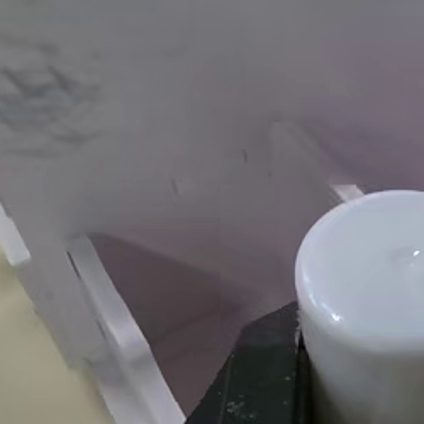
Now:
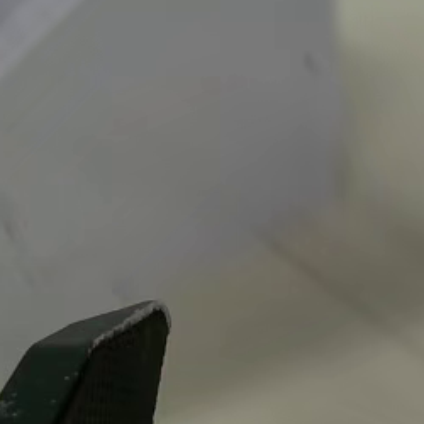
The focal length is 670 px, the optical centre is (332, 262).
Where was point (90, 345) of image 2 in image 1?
on the gripper
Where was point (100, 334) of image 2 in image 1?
on the gripper
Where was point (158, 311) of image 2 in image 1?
on the gripper
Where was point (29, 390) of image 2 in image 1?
on the gripper
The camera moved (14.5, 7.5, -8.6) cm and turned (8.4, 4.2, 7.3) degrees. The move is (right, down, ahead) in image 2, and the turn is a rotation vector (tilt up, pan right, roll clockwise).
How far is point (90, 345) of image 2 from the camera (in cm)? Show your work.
Same point in image 1: it moves with the camera, so can't triangulate
Depth by eye ≈ 7.2 cm
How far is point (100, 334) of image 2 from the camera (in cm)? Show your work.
Same point in image 1: it moves with the camera, so can't triangulate
Depth by eye ≈ 7.7 cm
